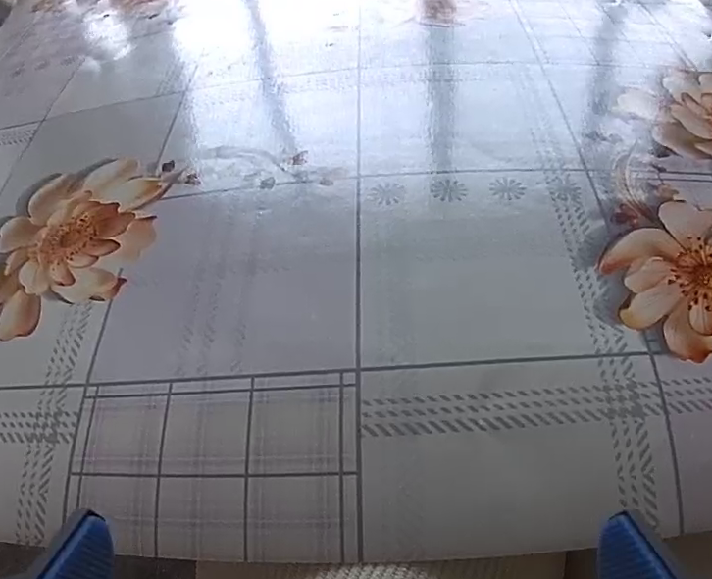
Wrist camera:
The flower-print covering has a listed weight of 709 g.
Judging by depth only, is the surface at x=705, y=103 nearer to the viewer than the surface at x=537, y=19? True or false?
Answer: True.
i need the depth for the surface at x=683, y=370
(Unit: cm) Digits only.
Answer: 18.2
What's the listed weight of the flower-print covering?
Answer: The flower-print covering is listed at 709 g.
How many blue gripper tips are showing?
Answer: Two
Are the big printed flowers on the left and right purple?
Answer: No, they're peach-orange.
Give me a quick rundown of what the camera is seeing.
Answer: A shiny, pale surface with a printed pattern of grid lines, plaid bands and peach-orange flowers fills most of the view. Bright light reflects off the far side, and nothing appears to be sitting on it. Two blue gripper tips poke in at the bottom corners.
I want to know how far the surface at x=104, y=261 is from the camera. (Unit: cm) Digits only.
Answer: 24.2
